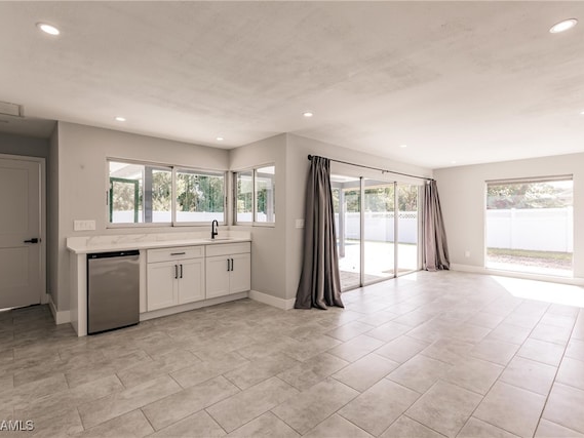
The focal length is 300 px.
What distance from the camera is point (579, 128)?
4151mm

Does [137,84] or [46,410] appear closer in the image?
[46,410]

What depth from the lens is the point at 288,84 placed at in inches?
109

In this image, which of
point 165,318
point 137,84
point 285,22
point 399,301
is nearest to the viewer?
point 285,22

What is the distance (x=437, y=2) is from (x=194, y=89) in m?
2.11

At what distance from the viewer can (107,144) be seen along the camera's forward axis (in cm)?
409

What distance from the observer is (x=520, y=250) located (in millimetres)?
6716

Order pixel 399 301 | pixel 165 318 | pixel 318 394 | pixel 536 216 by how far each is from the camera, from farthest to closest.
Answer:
pixel 536 216 → pixel 399 301 → pixel 165 318 → pixel 318 394

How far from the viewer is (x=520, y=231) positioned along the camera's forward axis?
6.65 meters

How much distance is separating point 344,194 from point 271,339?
3391 mm

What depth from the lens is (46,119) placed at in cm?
367

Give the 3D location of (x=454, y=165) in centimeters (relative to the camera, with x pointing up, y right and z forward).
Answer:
(128, 388, 723)

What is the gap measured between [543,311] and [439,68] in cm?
380

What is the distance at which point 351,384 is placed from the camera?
2.37 m

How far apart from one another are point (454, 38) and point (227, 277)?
3.92 meters

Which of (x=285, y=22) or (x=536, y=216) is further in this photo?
(x=536, y=216)

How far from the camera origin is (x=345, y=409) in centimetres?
205

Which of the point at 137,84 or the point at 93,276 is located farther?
the point at 93,276

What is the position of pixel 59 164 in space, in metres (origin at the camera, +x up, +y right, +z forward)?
(0.67, -2.87, 3.71)

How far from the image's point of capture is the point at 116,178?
14.1 ft

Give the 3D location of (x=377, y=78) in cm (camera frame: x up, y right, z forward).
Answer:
(123, 75, 264)

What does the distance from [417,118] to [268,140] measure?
2111 mm

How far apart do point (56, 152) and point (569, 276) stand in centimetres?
888
